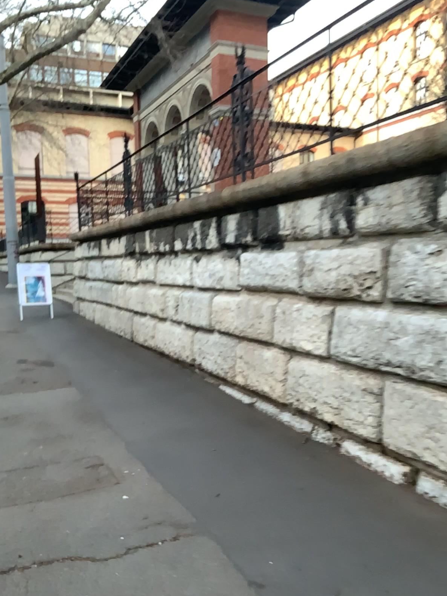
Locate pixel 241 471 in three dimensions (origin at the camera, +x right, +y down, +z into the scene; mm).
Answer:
(116, 1115, 3870)

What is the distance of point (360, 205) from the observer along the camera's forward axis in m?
4.20

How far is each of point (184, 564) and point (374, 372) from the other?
1.84 metres

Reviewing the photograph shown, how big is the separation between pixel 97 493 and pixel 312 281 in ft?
7.32

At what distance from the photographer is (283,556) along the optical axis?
278 centimetres

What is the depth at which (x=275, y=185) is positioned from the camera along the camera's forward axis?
492 cm

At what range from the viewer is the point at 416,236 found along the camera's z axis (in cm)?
367

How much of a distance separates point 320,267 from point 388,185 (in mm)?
889

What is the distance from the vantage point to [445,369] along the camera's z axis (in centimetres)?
333

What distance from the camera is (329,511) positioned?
10.7 ft

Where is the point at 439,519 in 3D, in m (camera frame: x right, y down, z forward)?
(1.13, 1.16, 3.11)

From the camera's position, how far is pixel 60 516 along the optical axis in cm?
320

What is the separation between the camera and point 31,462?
4059 millimetres

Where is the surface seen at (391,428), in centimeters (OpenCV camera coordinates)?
(106, 82, 376)

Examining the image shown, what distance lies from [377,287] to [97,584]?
8.12ft

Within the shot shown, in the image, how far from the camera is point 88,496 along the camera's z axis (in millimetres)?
3452
